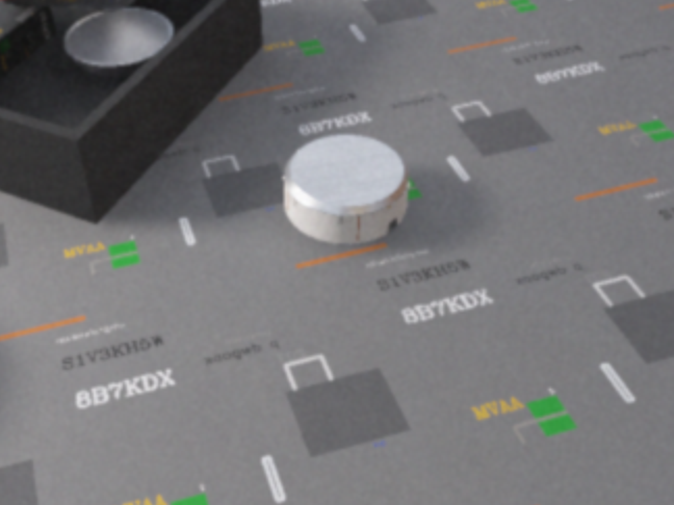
What's the camera's distance to the can at 346,190?
Answer:
~58.3 centimeters
What's the camera's distance to the spot at 32,96?
Answer:
~71.4 centimeters
What's the camera's distance to the bowl at 117,40?
Answer:
~76.7 centimeters
What's the camera's distance to the spot at 602,125?
Answer:
~69.6 centimeters
What's the camera's distance to the spot at 119,19?
Answer:
~76.7 centimeters
What's the camera's distance to the spot at 300,188?
Answer:
~58.4 centimeters
Depth check: which is nearer the camera, the spot at 664,63 or the spot at 358,227?
Answer:
the spot at 358,227
From where this photo was taken, how far away is the spot at 252,175?
Answer:
~64.8 centimeters
